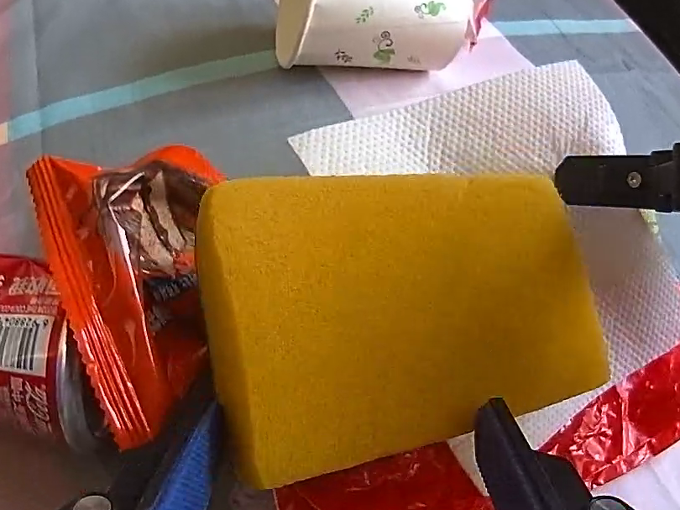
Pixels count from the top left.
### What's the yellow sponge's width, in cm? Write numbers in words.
Six centimetres

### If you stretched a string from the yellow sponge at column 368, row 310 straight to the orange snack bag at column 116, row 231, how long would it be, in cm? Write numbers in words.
Seven centimetres

